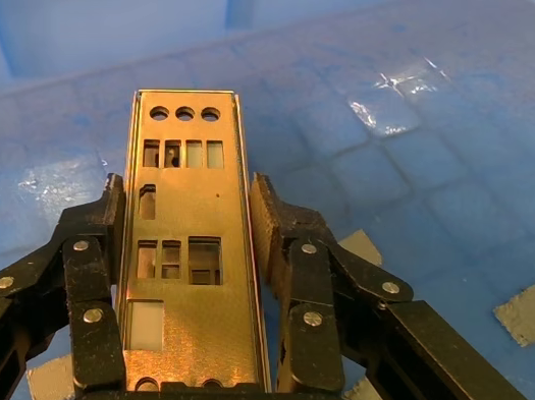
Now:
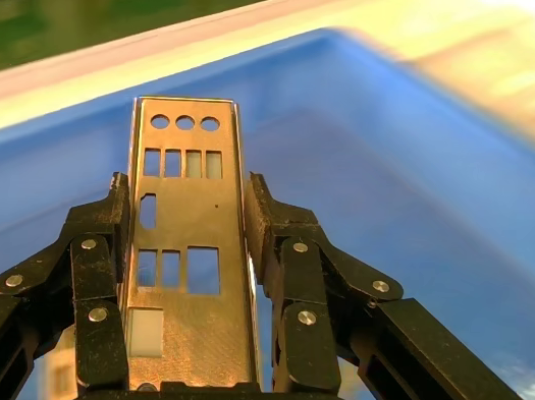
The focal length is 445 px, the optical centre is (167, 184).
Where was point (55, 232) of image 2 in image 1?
[143, 78]
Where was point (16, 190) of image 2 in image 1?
[101, 17]
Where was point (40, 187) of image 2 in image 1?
[130, 18]
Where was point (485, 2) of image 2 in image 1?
out of view
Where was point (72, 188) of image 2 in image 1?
[169, 27]
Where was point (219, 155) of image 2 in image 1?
moved
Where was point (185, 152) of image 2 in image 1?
moved
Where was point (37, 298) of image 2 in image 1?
on the gripper
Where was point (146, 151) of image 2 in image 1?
moved
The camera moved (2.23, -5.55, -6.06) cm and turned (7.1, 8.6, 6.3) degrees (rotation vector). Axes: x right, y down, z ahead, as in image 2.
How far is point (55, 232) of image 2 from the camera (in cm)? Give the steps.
Same point in image 1: (143, 78)
Lens distortion: small
Without the rotation = (143, 78) rotated by (-7.1, -8.6, -6.3) degrees = (68, 140)
Parallax in y = 140 − 232 = -92 px
Pixels from centre = 140 − 184 = -44 px
Depth = (focal length × move down − pixels from centre × move ahead) / parallax = (445 × (-5.55) − (-44) × (-6.06)) / (-92) = (-2469.75 − 266.64) / (-92) = -2736.39 / (-92) = 29.7 cm
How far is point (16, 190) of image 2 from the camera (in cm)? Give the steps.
Same point in image 1: (101, 17)
Lens distortion: small
Without the rotation = (101, 17) rotated by (-7.1, -8.6, -6.3) degrees = (19, 84)
Parallax in y = 84 − 190 = -106 px
Pixels from centre = 84 − 184 = -100 px
Depth = (focal length × move down − pixels from centre × move ahead) / parallax = (445 × (-5.55) − (-100) × (-6.06)) / (-106) = (-2469.75 − 606) / (-106) = -3075.75 / (-106) = 29.0 cm
